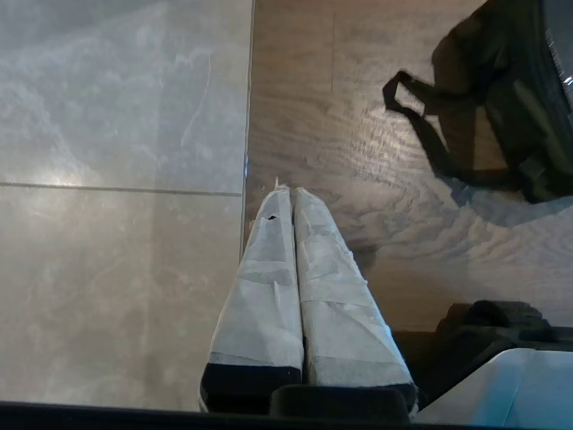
Seen from the camera, point (x=169, y=39) lies at a depth of 23.0 inches.
Looking through the camera, point (x=464, y=162) is about 23.6 inches away.
Point (x=490, y=28) and point (x=464, y=162) are 7.2 inches apart.
The estimated depth of point (x=43, y=143) from the camera is 22.2 inches.
